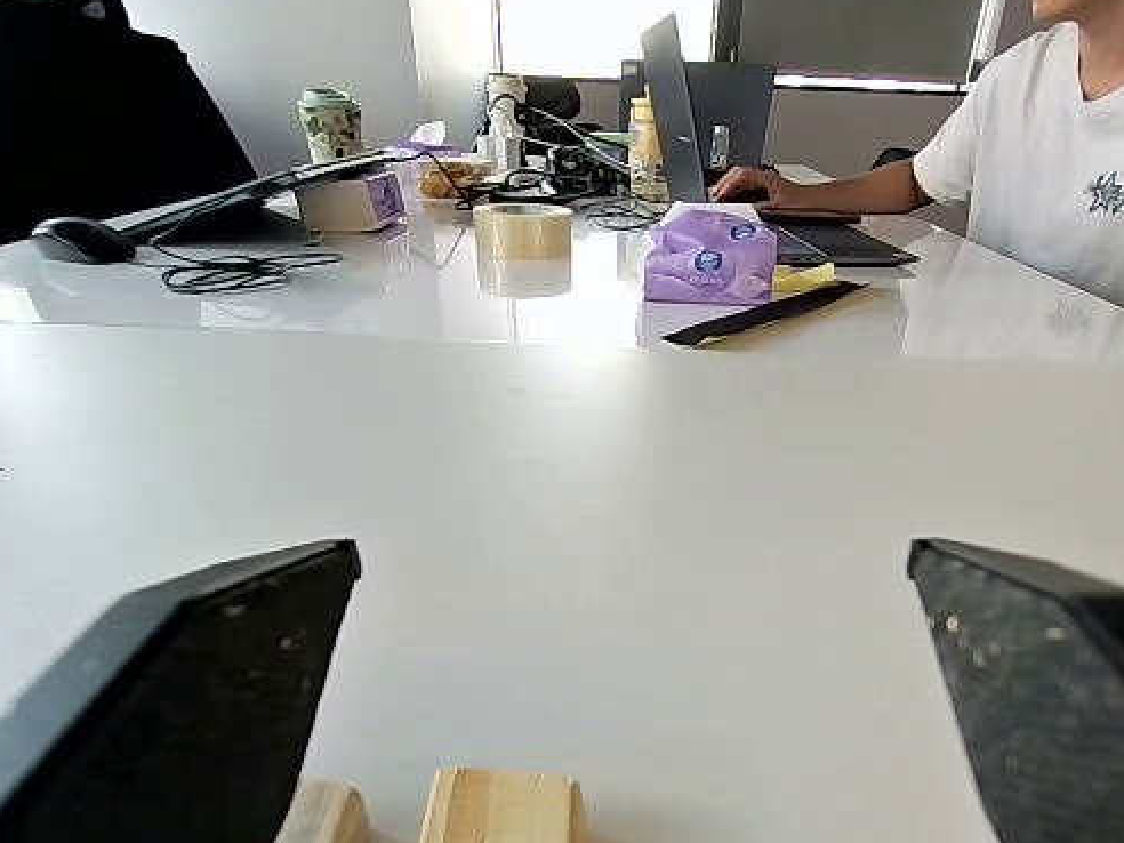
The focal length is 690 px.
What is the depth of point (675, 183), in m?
0.827
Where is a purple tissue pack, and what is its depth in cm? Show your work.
Location: (709, 254)
Endpoints: (650, 254), (776, 260)
Apparent size = √((776 - 650)² + (260 - 254)²) = 126 px
Physical size ≈ 10.6 cm
Depth = focal length × physical size / apparent size = 690 × 10.6 / 126 = 58.0 cm
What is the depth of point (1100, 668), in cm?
6.1
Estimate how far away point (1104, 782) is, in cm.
6.0
